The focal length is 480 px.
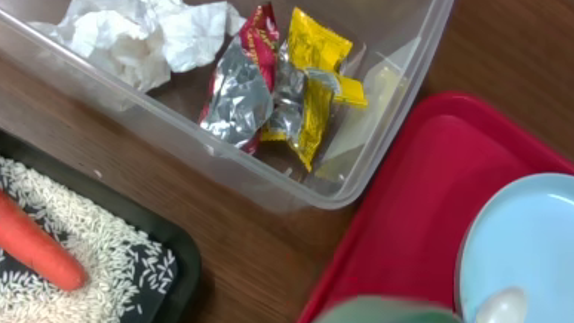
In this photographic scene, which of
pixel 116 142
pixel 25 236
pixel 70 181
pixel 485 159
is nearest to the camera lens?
pixel 25 236

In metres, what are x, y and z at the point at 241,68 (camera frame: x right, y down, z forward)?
(-0.030, -0.058, 0.308)

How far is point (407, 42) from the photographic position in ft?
1.04

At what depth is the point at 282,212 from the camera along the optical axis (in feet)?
1.10

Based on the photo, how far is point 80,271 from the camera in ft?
0.91

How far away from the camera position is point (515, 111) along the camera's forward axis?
427 mm

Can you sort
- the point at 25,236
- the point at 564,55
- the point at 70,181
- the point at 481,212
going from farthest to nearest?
the point at 564,55 > the point at 481,212 > the point at 70,181 > the point at 25,236

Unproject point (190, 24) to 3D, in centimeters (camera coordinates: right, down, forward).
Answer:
(-6.3, -8.8, 31.2)

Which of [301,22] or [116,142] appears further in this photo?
[301,22]

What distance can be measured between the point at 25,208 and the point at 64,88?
0.268 feet

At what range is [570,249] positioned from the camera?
0.40m

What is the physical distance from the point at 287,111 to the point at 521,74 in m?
0.23

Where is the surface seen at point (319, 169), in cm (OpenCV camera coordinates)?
(2.1, 0.6, 32.7)

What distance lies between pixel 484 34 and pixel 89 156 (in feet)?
1.12

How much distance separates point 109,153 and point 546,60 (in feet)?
1.26

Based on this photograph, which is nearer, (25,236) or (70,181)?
(25,236)

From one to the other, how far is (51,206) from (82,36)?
107 millimetres

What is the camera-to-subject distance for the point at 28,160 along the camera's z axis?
28.6 centimetres

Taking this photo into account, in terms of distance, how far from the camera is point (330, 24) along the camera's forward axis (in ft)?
1.28

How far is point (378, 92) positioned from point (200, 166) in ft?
0.40

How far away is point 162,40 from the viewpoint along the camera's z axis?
0.30 metres

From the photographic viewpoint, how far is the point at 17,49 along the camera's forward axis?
0.29m

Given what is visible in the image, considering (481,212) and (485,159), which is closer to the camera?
(481,212)
